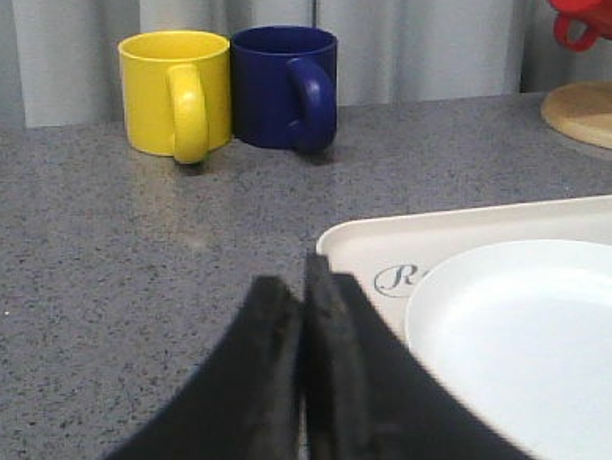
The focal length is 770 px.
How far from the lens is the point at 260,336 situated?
0.100m

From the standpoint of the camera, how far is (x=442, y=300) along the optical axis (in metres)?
0.422

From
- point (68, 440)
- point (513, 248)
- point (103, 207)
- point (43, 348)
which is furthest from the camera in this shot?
point (103, 207)

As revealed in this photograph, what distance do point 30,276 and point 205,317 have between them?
117 millimetres

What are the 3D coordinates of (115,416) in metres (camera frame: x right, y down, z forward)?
(-0.086, 0.083, 0.359)

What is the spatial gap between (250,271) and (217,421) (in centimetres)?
38.7

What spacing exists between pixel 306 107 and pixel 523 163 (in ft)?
0.574

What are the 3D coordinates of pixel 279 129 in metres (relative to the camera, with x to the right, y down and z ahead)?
(-0.022, -0.080, 0.615)

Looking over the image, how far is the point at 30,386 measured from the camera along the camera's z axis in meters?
0.378

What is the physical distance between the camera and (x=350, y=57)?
0.688 m

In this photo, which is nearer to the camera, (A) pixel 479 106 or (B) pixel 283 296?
(B) pixel 283 296

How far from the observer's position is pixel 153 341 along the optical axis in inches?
15.97

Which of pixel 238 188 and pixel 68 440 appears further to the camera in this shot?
pixel 238 188

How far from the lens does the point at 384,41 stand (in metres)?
0.697

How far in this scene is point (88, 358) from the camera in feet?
1.294

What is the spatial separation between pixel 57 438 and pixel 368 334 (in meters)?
0.286

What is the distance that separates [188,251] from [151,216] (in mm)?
56

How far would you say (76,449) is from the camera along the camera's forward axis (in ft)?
1.124

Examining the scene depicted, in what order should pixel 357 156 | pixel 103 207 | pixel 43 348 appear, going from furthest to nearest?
pixel 357 156
pixel 103 207
pixel 43 348

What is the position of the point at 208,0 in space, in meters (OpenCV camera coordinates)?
(-0.085, -0.198, 0.654)

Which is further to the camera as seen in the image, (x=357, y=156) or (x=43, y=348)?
(x=357, y=156)

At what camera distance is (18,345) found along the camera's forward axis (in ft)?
1.325

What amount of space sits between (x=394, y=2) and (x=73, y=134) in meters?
0.307
